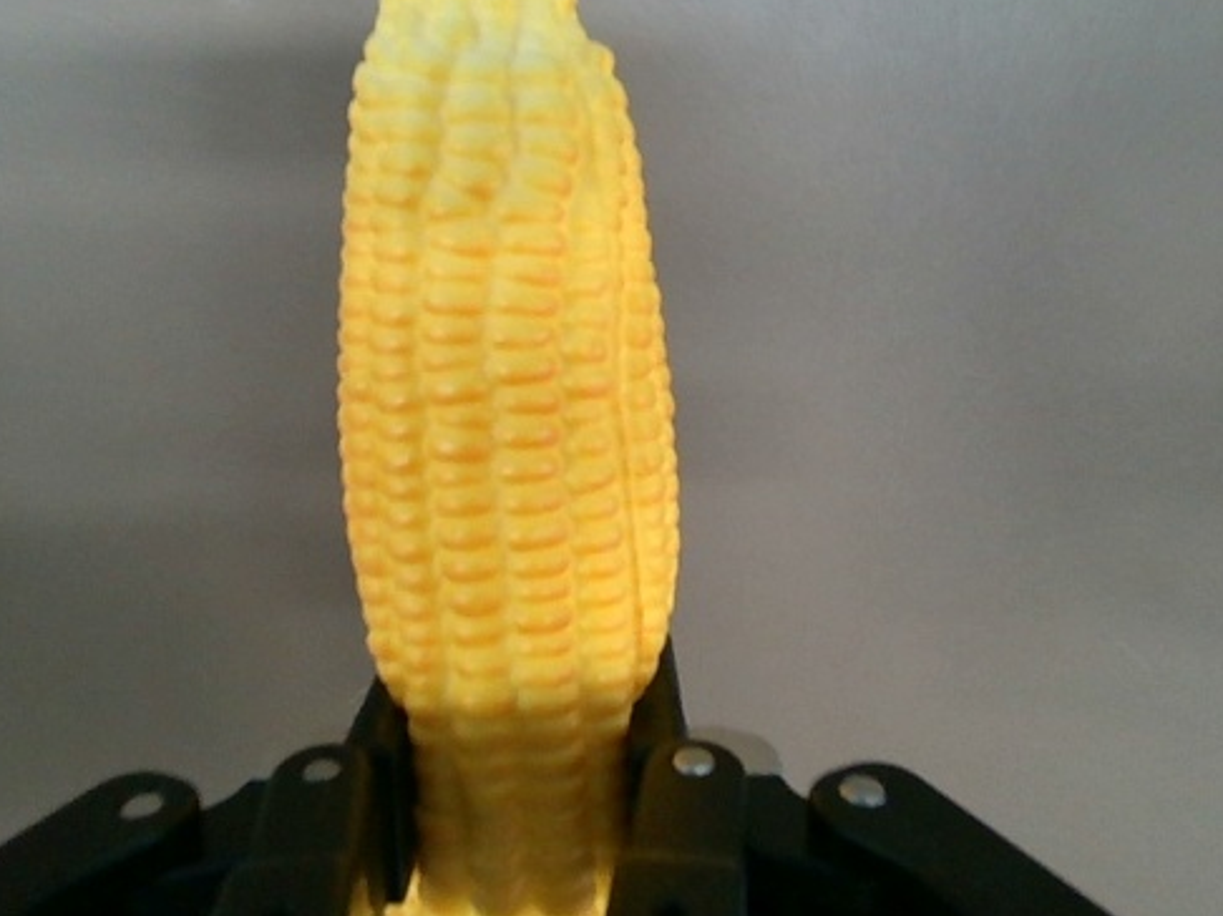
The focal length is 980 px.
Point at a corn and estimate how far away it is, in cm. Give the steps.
Position in the image: (504, 373)
Opposite edges: (340, 371), (662, 350)
Size in the image = √((662 - 340)² + (371 - 350)²) = 323 px
Real size ≈ 4.0 cm
Distance from the camera = focal length · real size / size in the image = 980 · 4.0 / 323 = 12.1 cm
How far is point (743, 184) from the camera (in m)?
0.245
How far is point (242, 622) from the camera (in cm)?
29.4
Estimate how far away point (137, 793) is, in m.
0.108
